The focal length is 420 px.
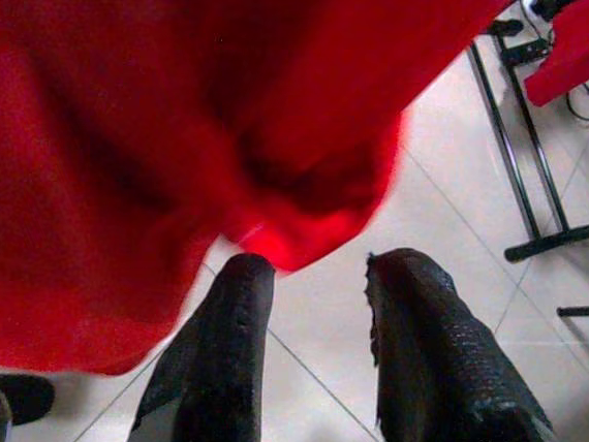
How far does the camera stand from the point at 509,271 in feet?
3.153

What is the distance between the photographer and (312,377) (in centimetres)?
71.2

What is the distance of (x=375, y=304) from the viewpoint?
0.313 feet

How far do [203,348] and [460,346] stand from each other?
4.0 centimetres

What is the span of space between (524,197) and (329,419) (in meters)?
0.753

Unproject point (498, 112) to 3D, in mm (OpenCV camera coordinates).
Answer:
(542, -290, 1115)

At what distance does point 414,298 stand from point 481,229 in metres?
0.967

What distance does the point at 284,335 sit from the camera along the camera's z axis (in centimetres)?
71.1

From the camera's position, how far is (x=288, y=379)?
2.282ft

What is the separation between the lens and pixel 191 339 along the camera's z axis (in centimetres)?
6.7

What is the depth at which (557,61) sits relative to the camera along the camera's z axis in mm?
960

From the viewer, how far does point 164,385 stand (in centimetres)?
6.2

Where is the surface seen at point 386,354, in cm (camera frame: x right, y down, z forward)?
(1.9, 2.7, 8.4)

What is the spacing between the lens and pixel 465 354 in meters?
0.062

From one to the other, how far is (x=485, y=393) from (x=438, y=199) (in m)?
0.912

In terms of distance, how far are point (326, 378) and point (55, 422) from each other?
0.411 m

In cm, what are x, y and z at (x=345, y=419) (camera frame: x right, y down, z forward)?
(8.8, 34.3, 71.3)
